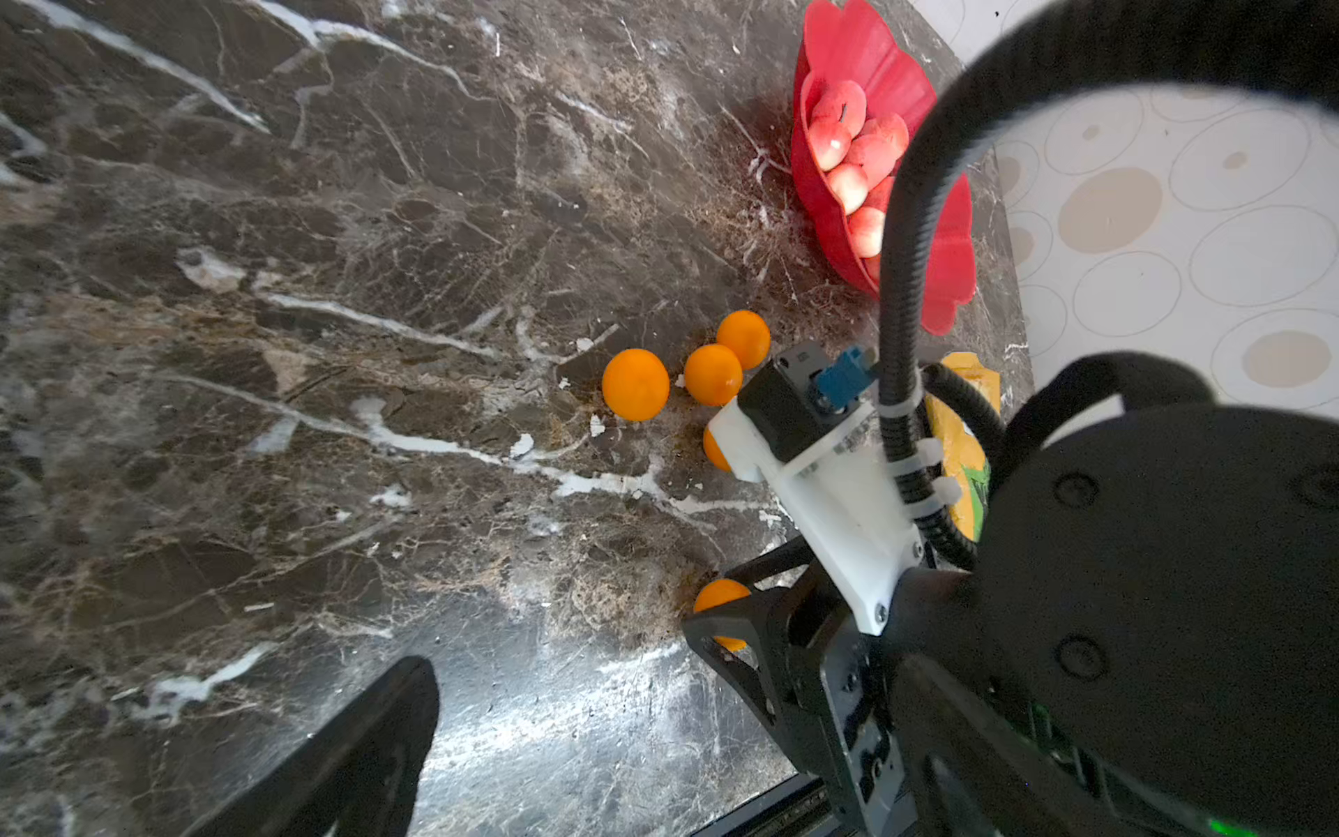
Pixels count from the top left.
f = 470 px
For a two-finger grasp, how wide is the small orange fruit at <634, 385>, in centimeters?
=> About 3.3 cm, judging by the image.
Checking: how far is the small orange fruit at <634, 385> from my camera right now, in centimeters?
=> Around 22.0 cm.
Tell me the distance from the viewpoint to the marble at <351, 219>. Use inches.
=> Approximately 7.3 in.
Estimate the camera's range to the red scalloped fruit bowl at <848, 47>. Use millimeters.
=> About 381 mm from the camera.
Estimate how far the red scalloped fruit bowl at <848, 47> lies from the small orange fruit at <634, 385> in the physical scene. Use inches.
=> 13.9 in
